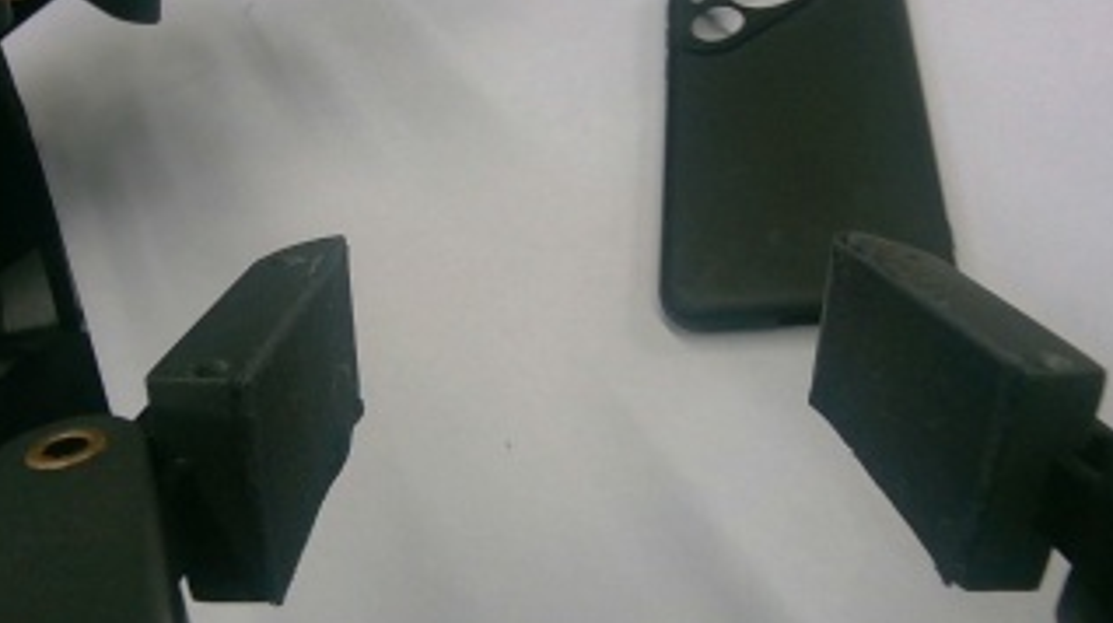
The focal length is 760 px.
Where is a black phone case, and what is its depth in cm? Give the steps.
Location: (799, 162)
Opposite edges: (666, 141), (921, 101)
Size in the image = √((921 − 666)² + (141 − 101)²) = 258 px
Real size ≈ 7.5 cm
Depth = focal length × real size ÷ size in the image = 760 × 7.5 ÷ 258 = 22.1 cm
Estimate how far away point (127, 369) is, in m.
0.288
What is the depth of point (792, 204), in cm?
21.7
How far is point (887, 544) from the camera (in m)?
0.174
